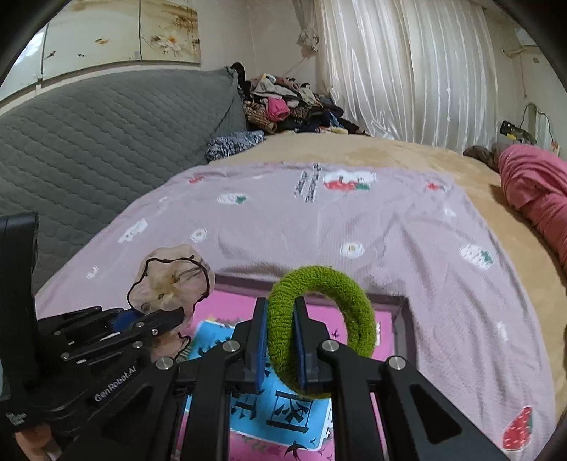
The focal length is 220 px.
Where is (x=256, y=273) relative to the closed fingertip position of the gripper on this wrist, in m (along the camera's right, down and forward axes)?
(-0.037, -0.001, 0.172)

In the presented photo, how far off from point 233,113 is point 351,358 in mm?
1525

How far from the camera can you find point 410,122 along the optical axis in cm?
168.8

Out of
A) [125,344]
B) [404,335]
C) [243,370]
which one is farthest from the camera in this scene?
[404,335]

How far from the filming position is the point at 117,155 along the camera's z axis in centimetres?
55.9

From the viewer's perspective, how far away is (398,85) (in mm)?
1486

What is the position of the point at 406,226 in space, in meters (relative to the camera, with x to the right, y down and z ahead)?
(0.223, -0.039, 0.343)

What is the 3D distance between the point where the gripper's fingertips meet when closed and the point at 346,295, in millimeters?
39

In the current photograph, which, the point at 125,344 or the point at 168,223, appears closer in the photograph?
the point at 125,344

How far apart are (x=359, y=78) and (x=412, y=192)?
6.392 ft

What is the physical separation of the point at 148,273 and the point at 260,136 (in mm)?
1230

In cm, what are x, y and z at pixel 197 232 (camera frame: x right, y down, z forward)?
(-16.4, -3.0, 40.2)

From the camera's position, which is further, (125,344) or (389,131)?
(389,131)

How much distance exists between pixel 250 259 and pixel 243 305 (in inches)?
3.11

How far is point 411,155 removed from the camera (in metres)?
0.797

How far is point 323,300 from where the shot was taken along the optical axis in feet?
0.812

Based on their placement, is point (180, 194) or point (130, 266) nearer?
point (130, 266)

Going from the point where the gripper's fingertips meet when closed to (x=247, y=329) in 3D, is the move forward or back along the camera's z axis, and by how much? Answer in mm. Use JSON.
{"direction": "back", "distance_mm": 42}

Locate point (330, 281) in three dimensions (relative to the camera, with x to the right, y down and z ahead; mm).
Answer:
(28, 19, 119)

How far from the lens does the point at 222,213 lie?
44.9cm

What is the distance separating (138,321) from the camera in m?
0.125

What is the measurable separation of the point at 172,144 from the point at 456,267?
105.7 centimetres

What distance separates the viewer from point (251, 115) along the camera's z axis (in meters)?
1.365

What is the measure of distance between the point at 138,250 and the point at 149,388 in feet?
1.401

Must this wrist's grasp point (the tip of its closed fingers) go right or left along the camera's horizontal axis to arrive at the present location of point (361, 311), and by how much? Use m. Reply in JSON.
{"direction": "right", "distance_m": 0.041}

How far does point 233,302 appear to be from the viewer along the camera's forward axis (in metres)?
0.271

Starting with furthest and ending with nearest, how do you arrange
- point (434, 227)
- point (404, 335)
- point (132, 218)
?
point (132, 218)
point (434, 227)
point (404, 335)
